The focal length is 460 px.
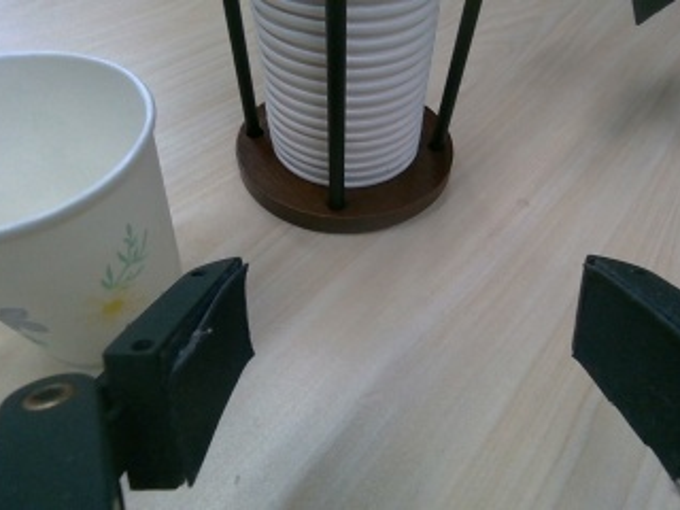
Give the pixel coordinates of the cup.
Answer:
(32, 202)

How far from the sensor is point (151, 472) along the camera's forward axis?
7.3cm

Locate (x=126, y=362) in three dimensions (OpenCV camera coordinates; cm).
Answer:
(-3.0, 1.5, 6.8)

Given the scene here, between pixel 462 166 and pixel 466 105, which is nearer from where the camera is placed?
pixel 462 166

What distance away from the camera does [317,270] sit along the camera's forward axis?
195 millimetres

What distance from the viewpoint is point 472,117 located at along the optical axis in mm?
267

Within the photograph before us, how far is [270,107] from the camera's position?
201mm

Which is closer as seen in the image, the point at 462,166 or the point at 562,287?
the point at 562,287

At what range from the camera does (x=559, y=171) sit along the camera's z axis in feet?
0.789

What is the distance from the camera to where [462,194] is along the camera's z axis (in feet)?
0.742

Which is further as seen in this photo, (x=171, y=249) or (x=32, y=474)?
(x=171, y=249)

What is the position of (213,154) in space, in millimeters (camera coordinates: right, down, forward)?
(-64, -51, 238)

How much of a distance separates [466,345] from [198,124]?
18.1 centimetres

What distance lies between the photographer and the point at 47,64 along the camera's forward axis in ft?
0.460

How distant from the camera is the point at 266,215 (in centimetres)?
21.3

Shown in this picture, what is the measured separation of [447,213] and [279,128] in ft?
0.283

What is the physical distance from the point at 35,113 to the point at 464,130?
20.1cm

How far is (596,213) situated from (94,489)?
0.767 feet
